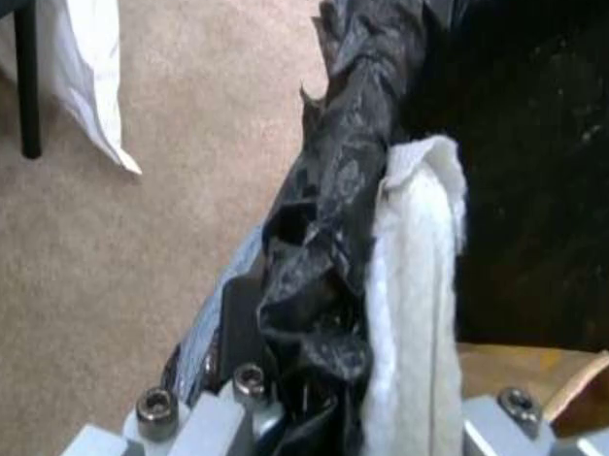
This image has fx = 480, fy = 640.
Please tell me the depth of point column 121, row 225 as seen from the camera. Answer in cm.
63.1 centimeters
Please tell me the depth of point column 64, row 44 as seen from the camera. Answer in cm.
59.5 centimeters
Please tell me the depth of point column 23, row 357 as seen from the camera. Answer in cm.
48.3 centimeters
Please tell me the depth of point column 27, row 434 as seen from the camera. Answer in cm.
44.4 centimeters
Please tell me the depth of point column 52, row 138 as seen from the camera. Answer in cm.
66.9 centimeters
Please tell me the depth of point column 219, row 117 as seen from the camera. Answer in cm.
84.1 centimeters
